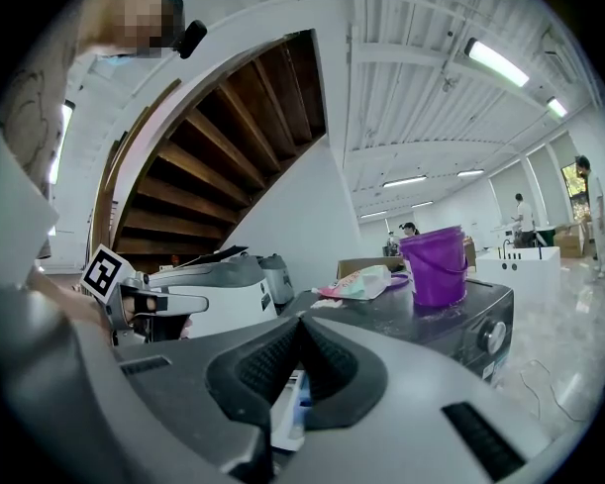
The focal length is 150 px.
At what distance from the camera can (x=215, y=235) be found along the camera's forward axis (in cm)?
167.5

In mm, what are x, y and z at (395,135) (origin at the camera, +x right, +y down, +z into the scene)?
(1398, -1638, 1794)

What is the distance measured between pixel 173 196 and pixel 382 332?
58.15 inches

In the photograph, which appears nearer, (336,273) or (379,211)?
(336,273)

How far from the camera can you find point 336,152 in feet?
6.092

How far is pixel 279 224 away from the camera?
1.678 metres

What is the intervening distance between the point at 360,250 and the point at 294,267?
759 millimetres

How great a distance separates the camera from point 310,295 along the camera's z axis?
0.641 meters

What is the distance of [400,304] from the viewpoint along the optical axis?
1.053 feet

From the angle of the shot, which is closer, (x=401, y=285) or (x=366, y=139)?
(x=401, y=285)

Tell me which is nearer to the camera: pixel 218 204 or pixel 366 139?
pixel 218 204

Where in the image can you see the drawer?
(287,415)

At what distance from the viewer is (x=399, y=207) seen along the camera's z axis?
370.5cm

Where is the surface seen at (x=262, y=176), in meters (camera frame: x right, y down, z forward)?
(-0.462, -0.764, 1.659)

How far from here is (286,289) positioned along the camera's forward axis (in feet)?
4.313

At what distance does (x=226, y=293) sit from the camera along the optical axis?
0.454 m

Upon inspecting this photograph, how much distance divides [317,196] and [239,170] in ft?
2.833

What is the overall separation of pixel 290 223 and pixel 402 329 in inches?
60.19
